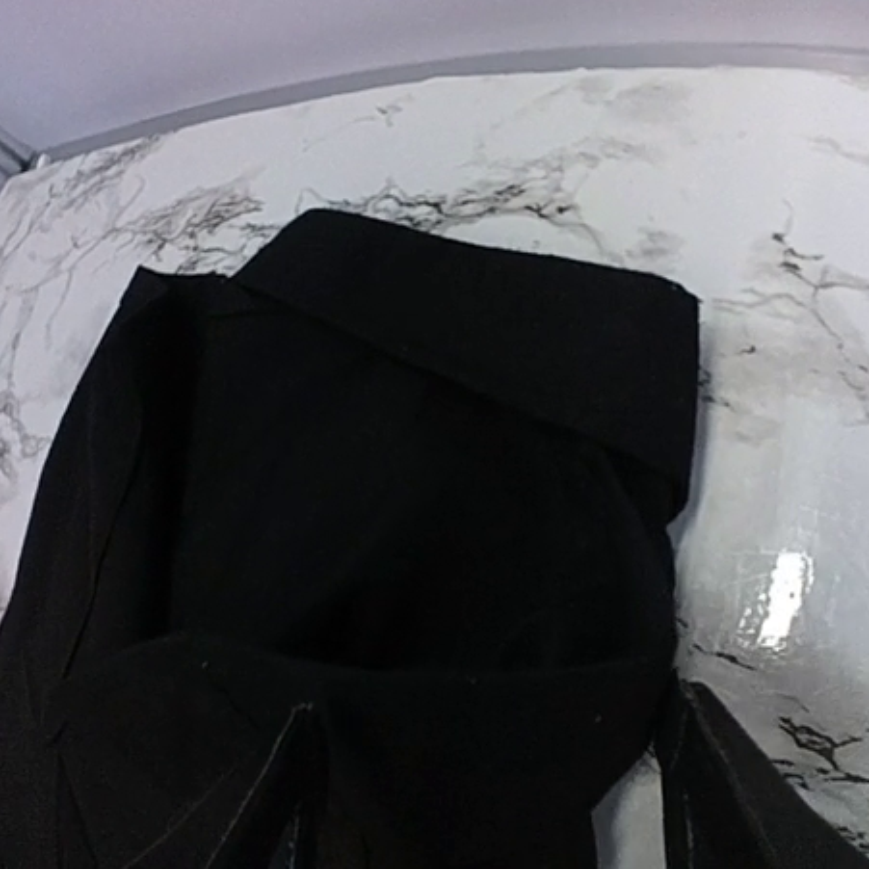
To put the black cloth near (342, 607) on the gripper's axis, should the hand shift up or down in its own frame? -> Down.
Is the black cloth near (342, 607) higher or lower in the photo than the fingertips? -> Higher.
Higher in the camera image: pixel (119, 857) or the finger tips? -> The finger tips.
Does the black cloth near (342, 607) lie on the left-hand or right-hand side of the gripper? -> left
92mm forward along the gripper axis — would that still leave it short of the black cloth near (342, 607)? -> No.
